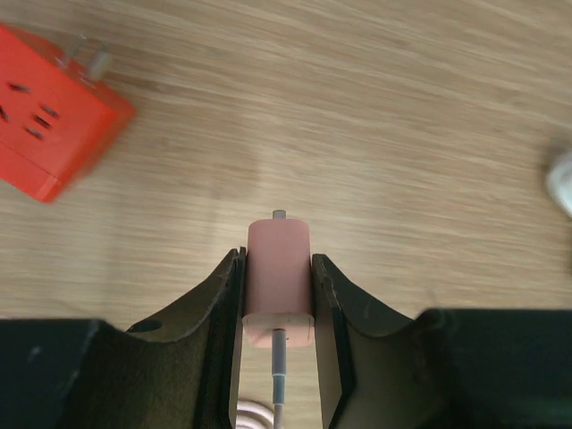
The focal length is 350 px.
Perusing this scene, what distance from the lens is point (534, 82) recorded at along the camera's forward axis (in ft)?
0.898

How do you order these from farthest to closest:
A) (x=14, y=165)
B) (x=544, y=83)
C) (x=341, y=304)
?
(x=544, y=83), (x=14, y=165), (x=341, y=304)

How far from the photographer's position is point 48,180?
6.60 inches

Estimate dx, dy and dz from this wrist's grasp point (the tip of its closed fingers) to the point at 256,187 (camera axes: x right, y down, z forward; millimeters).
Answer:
(-19, -39, 103)

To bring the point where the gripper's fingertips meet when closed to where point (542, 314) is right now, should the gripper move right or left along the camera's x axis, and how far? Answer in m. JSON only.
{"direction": "right", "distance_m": 0.029}

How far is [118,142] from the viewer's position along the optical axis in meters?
0.223

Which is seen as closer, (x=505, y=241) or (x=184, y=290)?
(x=184, y=290)

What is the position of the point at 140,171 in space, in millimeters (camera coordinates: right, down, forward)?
(-97, -30, 232)

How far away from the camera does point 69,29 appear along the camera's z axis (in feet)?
0.651

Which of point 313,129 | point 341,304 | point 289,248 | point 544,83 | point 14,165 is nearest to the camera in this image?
point 341,304

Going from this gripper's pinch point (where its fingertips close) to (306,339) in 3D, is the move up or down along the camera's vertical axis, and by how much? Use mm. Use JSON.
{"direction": "down", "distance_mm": 30}

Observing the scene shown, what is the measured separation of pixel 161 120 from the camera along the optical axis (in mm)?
224

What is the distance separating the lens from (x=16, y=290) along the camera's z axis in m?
0.239

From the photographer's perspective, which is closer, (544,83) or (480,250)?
(544,83)

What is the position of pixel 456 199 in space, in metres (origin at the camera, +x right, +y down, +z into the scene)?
(0.142, -0.014, 0.293)

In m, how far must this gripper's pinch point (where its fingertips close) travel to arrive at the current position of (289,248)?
0.013

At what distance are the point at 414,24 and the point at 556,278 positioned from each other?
289 mm

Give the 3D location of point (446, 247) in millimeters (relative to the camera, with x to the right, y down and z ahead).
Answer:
(140, 27, 306)

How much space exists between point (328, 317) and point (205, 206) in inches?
7.25

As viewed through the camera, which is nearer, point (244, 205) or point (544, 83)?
point (244, 205)

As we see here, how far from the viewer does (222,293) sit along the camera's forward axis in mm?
97

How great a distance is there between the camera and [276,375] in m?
0.124

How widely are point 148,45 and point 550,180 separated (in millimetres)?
333

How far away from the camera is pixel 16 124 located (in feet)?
0.518

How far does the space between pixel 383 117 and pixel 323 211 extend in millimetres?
82

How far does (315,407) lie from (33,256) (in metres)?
0.231

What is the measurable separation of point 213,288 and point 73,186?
17.6 centimetres
